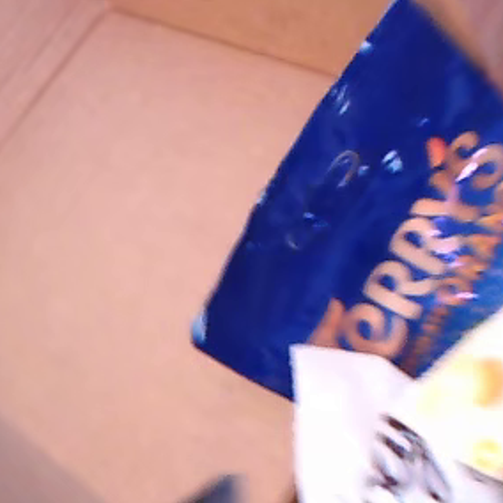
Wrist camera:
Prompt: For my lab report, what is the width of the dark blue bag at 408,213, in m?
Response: 0.070 meters

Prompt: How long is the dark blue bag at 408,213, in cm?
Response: 10.4 centimeters

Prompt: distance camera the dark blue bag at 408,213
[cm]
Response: 22.1 centimeters

